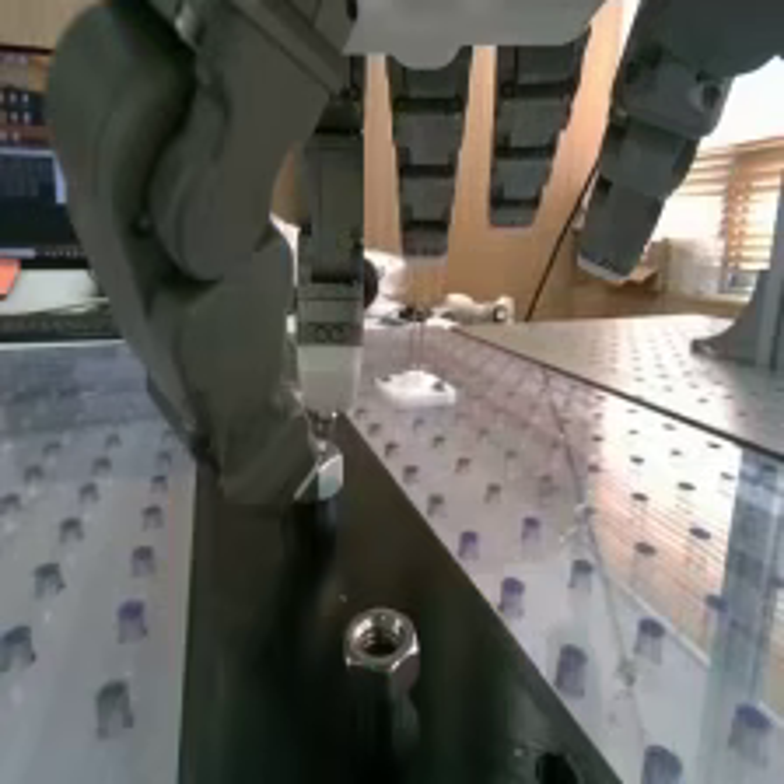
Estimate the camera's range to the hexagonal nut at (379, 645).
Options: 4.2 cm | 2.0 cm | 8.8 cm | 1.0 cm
8.8 cm

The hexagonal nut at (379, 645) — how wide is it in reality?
1.3 cm

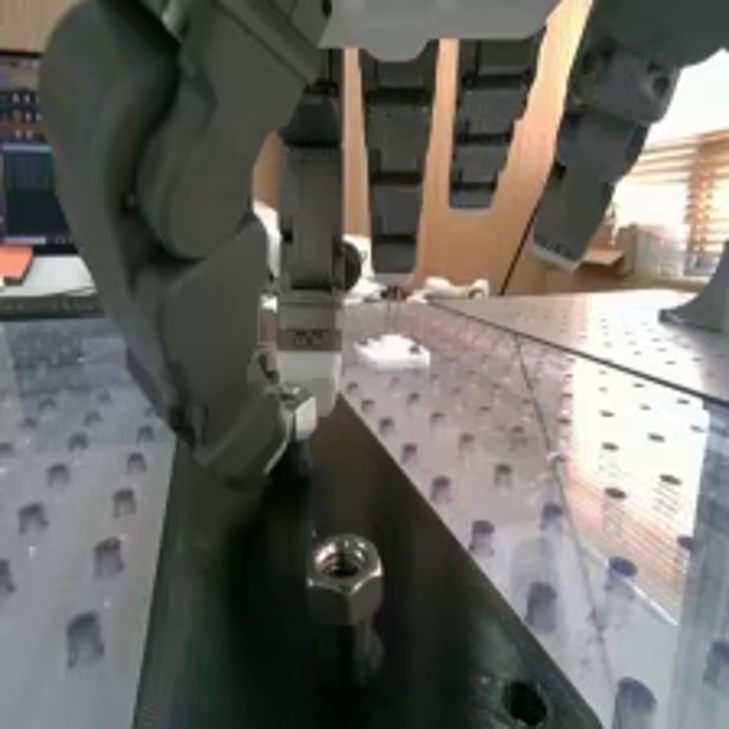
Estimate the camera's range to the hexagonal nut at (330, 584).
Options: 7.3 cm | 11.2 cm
7.3 cm

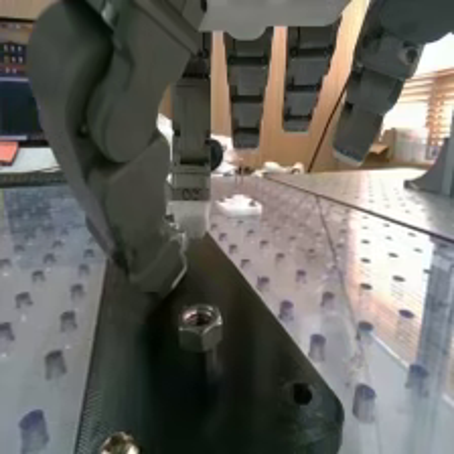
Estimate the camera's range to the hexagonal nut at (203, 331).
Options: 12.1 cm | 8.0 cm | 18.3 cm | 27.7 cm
8.0 cm

